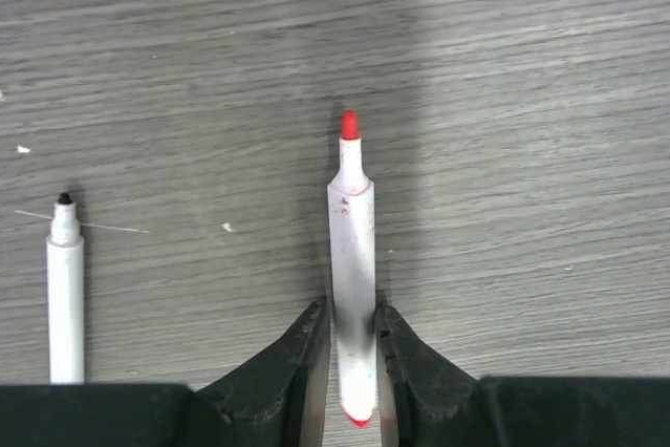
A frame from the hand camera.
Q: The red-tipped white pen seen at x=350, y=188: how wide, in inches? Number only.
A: 0.5
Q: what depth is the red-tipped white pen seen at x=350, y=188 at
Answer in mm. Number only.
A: 119
